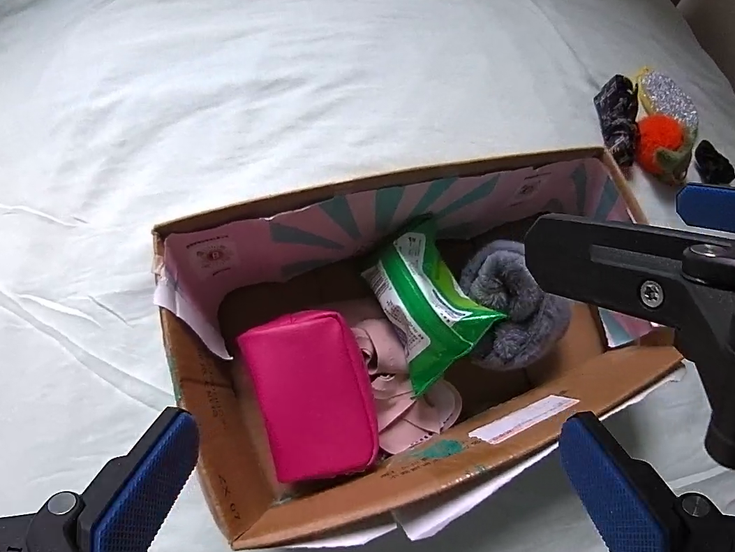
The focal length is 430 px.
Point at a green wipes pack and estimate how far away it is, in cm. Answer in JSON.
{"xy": [426, 311], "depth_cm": 24.9}
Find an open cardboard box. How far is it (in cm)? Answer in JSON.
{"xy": [241, 416], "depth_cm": 25.8}
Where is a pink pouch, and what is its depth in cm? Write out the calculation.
Location: (311, 395)
Endpoints: (286, 315), (338, 476)
Span in the image = √((338 − 286)² + (476 − 315)²) = 169 px
Real span ≈ 9.9 cm
Depth = focal length × real span ÷ span in the image = 430 × 9.9 ÷ 169 = 25.2 cm
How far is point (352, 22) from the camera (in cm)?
39.4
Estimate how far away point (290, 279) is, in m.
0.297
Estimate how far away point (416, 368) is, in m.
0.261
